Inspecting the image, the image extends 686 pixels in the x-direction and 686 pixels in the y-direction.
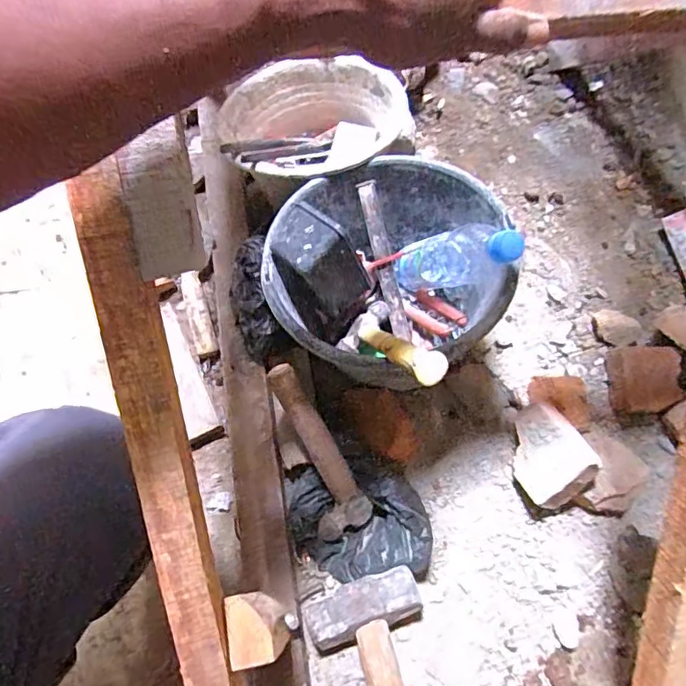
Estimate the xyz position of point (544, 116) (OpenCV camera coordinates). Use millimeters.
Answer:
(345, -387, 882)

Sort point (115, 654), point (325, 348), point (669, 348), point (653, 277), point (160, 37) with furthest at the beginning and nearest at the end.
point (653, 277) → point (669, 348) → point (115, 654) → point (325, 348) → point (160, 37)

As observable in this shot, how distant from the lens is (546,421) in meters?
0.629

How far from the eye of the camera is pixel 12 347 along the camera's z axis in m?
0.750

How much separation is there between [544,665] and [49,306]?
0.815 metres

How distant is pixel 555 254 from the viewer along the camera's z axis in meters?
0.785

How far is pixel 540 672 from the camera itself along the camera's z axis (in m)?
0.593

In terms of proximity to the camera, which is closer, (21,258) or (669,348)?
(669,348)

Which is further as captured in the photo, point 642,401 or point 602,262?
point 602,262

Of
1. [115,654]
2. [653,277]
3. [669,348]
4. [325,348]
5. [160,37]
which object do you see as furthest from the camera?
[653,277]

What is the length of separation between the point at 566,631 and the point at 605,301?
17.49 inches

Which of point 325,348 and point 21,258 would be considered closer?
point 325,348

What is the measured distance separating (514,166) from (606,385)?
385 mm

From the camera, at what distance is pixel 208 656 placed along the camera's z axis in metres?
0.384

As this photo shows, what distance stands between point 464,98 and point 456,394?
53.4 centimetres

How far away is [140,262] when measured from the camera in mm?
324

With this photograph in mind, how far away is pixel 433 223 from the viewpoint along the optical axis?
0.673 metres

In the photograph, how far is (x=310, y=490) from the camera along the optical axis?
0.636 metres

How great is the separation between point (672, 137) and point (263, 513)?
854 mm

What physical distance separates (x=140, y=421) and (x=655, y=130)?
92.4 cm

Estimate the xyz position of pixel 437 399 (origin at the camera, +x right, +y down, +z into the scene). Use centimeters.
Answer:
(12.7, 7.6, 69.5)

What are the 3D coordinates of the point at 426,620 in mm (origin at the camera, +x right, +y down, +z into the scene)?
(99, 328, 609)

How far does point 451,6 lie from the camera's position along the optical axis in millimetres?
274
